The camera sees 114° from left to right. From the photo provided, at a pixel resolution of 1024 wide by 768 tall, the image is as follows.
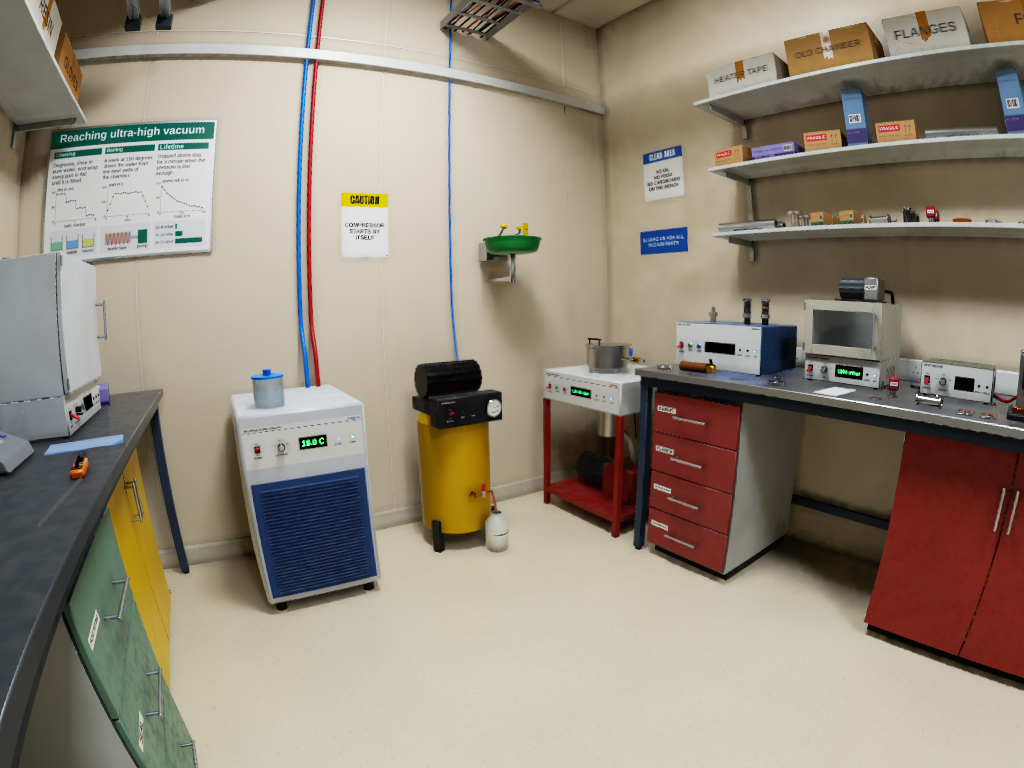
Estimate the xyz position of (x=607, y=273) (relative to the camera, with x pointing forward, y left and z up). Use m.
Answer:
(3.222, -0.615, 0.711)

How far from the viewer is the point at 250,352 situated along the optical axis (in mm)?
2121

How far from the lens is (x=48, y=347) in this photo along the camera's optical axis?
96.0cm

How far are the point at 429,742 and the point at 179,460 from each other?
164.9 cm

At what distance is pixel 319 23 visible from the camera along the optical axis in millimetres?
1998

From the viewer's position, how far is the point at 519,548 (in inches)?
93.05

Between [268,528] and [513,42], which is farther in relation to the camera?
[513,42]

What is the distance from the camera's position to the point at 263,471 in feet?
5.449

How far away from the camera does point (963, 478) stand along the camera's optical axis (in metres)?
1.118

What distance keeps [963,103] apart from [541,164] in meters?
2.281

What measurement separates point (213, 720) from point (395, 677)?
0.606 m

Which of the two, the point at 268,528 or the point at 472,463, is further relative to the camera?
the point at 472,463

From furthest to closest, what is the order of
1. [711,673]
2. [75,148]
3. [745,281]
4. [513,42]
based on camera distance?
1. [513,42]
2. [745,281]
3. [75,148]
4. [711,673]

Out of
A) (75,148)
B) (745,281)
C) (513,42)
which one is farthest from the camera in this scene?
(513,42)

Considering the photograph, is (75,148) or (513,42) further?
(513,42)

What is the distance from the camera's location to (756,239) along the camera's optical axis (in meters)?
2.225

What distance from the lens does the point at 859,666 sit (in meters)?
1.253

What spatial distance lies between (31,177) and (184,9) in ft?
3.465

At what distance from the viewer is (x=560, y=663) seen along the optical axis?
1.511m

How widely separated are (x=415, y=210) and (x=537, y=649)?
2.069 metres

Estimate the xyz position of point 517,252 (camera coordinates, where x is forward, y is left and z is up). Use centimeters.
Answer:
(249.6, -2.7, 65.2)

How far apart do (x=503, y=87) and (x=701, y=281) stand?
156.3 cm

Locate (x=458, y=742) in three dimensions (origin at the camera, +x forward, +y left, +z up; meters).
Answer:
(1.162, 0.146, -0.977)
